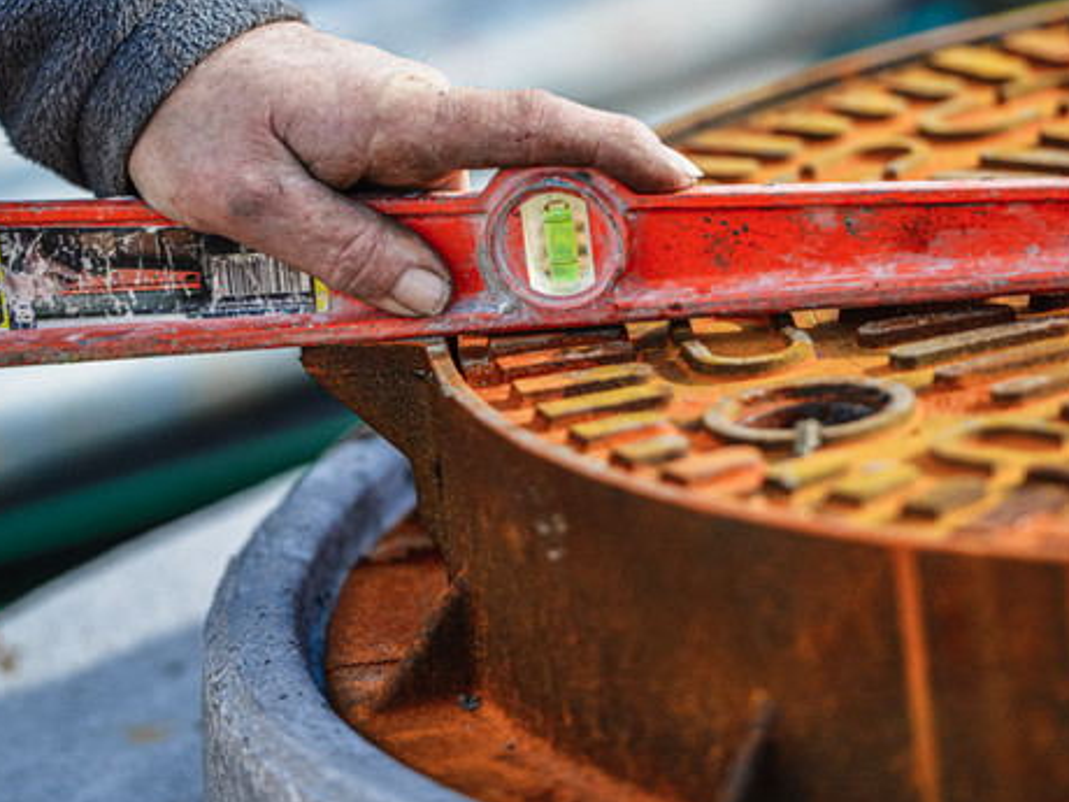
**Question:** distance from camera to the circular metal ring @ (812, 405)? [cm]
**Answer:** 72.8 centimeters.

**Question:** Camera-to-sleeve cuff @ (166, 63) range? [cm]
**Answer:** 78.4 centimeters.

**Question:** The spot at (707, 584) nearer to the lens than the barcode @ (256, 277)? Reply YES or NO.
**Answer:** YES.

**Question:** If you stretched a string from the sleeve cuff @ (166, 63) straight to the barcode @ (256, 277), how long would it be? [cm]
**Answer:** 7.2 centimeters.

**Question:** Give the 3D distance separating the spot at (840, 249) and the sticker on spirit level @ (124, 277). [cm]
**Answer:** 21.8 centimeters.

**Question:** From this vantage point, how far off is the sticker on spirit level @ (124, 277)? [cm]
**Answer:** 77.6 centimeters.

